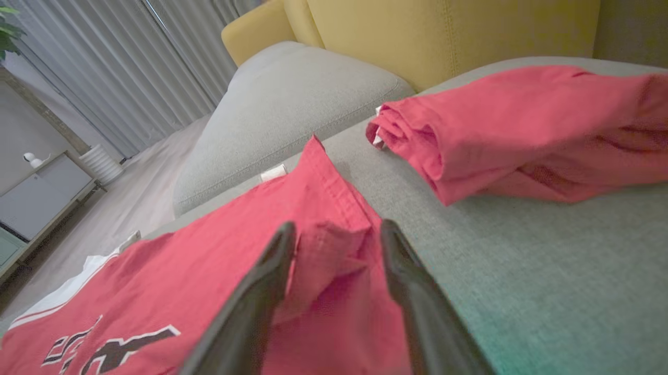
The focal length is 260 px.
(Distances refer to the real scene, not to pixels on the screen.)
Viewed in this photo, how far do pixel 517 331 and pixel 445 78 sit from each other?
455 mm

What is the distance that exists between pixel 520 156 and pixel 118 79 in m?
4.124

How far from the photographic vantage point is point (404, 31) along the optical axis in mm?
463

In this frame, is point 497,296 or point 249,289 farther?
point 497,296

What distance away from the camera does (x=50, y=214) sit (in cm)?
189.7

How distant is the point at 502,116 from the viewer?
12.6 cm

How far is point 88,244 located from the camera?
1.605 metres

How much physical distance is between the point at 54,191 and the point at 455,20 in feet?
9.693

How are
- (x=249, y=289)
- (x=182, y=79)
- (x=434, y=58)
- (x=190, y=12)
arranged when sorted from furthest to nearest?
(x=182, y=79)
(x=190, y=12)
(x=434, y=58)
(x=249, y=289)

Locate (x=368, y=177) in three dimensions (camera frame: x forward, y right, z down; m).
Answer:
(0.214, 0.028, -0.026)

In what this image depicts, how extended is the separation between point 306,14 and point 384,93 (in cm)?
116.3

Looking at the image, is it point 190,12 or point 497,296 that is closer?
point 497,296

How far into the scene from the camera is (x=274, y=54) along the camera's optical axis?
5.156ft

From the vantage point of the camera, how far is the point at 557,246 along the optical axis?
4.65 inches

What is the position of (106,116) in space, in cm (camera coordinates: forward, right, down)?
(310.5, -284.0, -114.2)

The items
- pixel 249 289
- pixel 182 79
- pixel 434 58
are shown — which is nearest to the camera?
pixel 249 289

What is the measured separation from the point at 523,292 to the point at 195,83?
3820 mm

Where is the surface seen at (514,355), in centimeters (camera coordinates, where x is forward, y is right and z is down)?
(9.7, 7.0, 5.7)

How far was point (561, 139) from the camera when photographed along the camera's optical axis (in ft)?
0.340

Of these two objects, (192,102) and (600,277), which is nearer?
(600,277)

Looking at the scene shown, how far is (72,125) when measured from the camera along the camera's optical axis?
277.7cm

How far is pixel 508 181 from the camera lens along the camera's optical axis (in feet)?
0.431

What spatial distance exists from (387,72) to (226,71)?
10.632 ft
